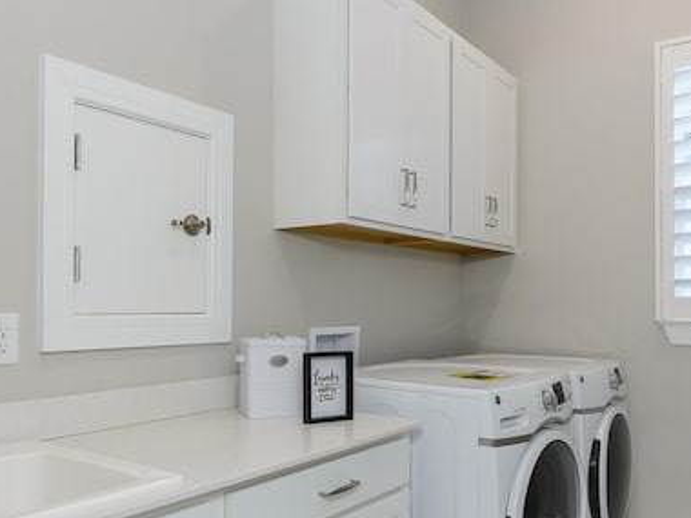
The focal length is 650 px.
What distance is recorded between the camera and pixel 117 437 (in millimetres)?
1535

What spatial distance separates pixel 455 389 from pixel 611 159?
1.57m

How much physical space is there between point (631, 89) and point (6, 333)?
2.58 metres

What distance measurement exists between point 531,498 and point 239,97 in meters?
1.49

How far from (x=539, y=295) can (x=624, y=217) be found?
50 cm

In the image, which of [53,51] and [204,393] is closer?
[53,51]

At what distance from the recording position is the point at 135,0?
1.76 m

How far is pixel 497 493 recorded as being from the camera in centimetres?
172

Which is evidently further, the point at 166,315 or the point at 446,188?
the point at 446,188

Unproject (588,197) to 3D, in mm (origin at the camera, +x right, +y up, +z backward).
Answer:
(1075, 270, -2930)

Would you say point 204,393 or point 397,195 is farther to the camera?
point 397,195

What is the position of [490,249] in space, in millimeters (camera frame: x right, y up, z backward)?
(657, 38, -2992)

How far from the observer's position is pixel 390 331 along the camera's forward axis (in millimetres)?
2738

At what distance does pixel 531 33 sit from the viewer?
315cm

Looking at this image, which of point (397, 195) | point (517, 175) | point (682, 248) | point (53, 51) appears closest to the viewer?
point (53, 51)

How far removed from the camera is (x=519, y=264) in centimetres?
310

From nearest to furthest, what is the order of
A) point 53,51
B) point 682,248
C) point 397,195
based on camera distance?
point 53,51
point 397,195
point 682,248

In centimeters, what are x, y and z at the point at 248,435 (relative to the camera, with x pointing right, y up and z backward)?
(-24, -43, -157)

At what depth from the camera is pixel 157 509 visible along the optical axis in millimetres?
1080

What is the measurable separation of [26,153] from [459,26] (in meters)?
2.45

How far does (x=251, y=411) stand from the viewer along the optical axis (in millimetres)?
1799

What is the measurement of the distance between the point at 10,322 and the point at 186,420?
1.73ft

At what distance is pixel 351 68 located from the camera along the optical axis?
205 cm
